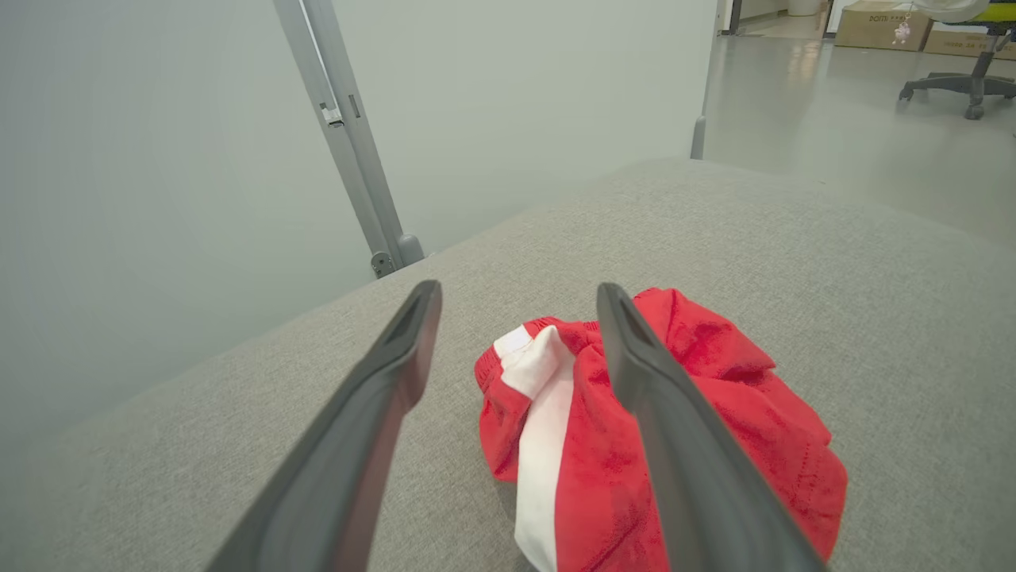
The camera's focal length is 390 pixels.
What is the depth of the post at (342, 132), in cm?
61.9
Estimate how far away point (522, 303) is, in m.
0.343
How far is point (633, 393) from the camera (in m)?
0.080
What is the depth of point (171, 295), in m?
0.554
